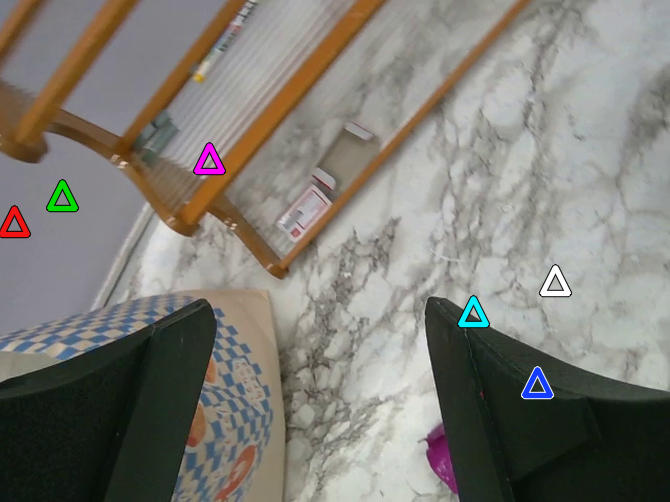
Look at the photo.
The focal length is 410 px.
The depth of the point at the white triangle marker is 0.41 m.
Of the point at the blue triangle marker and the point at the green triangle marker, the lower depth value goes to the point at the blue triangle marker.
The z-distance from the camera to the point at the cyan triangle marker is 0.43 m.
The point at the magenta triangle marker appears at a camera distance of 0.39 m.
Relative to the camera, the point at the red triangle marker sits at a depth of 0.49 m.
